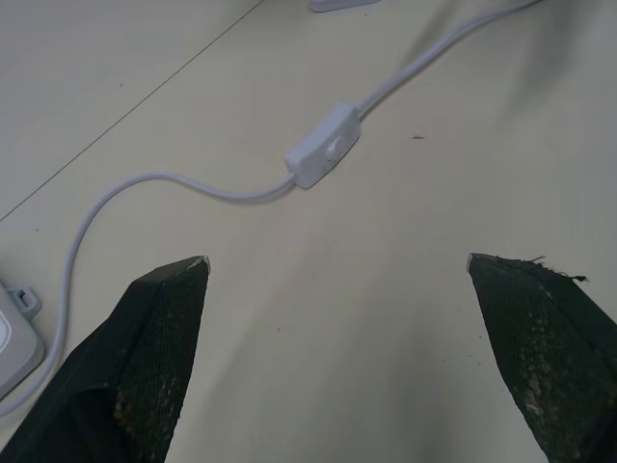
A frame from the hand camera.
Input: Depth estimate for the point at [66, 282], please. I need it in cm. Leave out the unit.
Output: 22.9
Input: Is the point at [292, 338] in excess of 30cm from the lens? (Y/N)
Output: N
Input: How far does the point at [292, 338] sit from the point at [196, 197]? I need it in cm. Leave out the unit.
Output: 11.9
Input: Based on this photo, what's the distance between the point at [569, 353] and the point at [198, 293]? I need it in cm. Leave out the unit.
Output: 7.8
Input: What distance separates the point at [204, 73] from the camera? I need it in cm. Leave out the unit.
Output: 33.5
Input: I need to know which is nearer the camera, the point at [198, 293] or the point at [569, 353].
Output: point at [569, 353]
